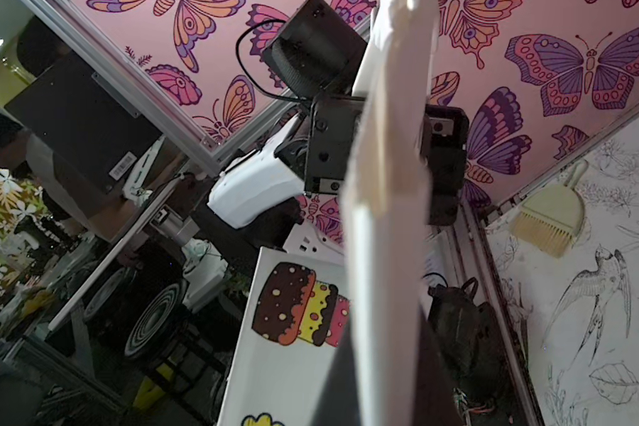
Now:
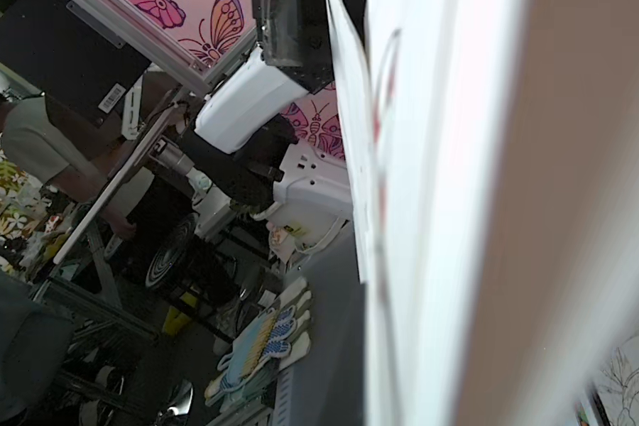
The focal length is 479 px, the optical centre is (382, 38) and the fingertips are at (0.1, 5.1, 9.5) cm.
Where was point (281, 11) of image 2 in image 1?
[316, 148]
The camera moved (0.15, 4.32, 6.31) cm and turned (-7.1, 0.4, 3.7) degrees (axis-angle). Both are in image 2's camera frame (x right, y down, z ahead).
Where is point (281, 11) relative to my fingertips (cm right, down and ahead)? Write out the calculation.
In image 1: (316, 148)
Lens distortion: small, but non-square pixels can throw off triangulation
Depth ≈ 24.3 cm
Right of the camera = (x − centre x) × depth / focal length = (281 − 382) × 24.3 / 479 = -5.1 cm
Down from the camera = (y − centre y) × depth / focal length = (11 − 38) × 24.3 / 479 = -1.4 cm
Offset = (right, down, depth) − fingertips = (-5.1, -1.4, 24.3) − (0.1, 5.1, 9.5) = (-5.2, -6.5, 14.8) cm
Between the fingers? no
